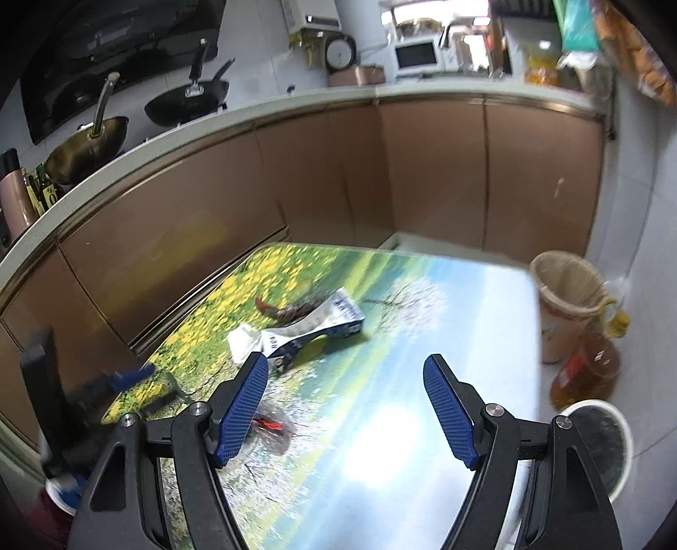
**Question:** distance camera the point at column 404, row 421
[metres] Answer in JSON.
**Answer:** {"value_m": 0.237}

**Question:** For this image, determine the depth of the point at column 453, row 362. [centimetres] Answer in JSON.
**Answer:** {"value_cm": 27.6}

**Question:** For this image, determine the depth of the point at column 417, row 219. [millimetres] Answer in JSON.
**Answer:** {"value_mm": 1155}

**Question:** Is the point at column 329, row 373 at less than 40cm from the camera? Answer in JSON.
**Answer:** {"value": true}

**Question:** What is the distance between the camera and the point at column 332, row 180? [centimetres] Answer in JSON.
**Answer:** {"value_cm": 85.7}

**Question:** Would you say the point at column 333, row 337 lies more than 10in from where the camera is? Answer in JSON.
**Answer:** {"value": true}

